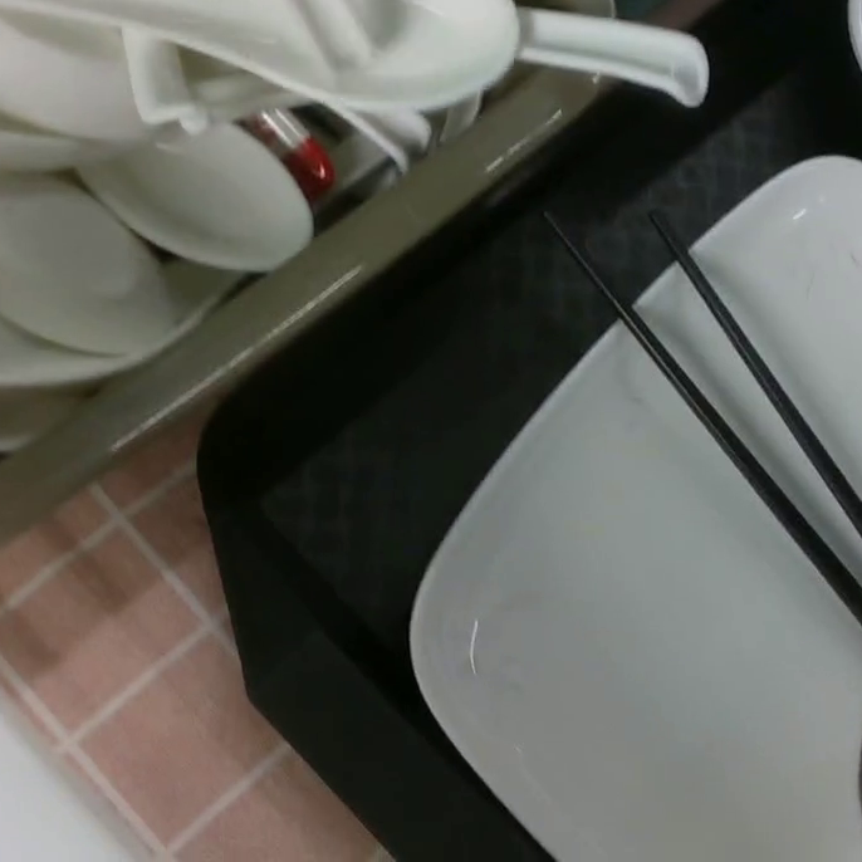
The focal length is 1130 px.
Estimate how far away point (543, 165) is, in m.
0.37
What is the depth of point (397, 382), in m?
0.34
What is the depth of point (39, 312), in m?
0.27
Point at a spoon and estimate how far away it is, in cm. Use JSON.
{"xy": [202, 191], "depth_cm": 28.7}
